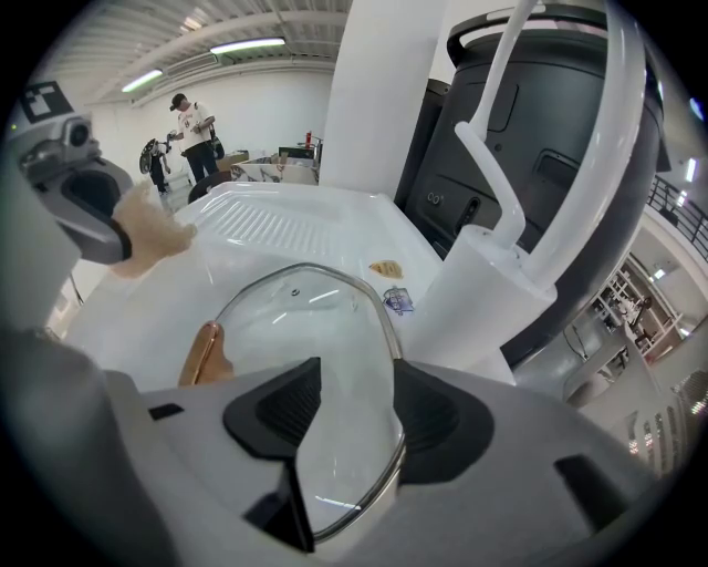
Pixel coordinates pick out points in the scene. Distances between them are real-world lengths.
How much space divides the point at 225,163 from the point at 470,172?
451.9 centimetres

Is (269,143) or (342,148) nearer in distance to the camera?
(342,148)

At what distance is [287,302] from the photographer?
9.31 inches

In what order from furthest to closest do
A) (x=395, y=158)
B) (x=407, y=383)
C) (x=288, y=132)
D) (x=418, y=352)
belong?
(x=288, y=132) > (x=395, y=158) > (x=418, y=352) > (x=407, y=383)

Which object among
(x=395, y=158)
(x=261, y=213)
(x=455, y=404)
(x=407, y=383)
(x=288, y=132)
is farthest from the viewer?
(x=288, y=132)

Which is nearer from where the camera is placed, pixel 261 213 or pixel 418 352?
pixel 418 352

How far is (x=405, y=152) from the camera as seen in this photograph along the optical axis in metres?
0.405

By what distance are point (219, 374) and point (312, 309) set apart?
0.144 meters

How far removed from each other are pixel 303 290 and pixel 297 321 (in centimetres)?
4.6

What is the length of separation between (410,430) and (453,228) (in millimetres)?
407

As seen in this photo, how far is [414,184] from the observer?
48.2 cm

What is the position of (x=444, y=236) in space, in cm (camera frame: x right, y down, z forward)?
(21.9, -10.7, 38.7)

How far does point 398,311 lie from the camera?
0.590 feet

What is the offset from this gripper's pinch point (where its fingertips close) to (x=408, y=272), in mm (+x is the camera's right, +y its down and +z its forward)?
(80, -61, 125)

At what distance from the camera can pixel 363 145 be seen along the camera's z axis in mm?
390

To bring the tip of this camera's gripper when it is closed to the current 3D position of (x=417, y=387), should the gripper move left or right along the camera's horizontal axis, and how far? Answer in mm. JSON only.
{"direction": "right", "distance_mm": 36}

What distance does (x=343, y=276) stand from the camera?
19.7 centimetres

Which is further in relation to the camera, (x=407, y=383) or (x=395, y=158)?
(x=395, y=158)

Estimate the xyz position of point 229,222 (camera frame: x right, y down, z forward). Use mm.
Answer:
(-278, -123, 298)

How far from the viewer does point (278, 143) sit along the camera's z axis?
296.6 cm

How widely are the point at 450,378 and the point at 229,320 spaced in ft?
0.902

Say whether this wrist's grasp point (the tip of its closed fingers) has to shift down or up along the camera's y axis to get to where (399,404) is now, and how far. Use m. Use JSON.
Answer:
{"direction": "down", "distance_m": 0.022}

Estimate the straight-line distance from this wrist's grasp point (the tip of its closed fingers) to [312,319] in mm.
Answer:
133

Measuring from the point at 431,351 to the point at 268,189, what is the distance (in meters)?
0.493

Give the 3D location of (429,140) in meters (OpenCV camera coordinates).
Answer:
(0.223, -0.429, 0.402)

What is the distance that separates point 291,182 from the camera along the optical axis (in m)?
0.684

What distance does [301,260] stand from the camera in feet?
0.955
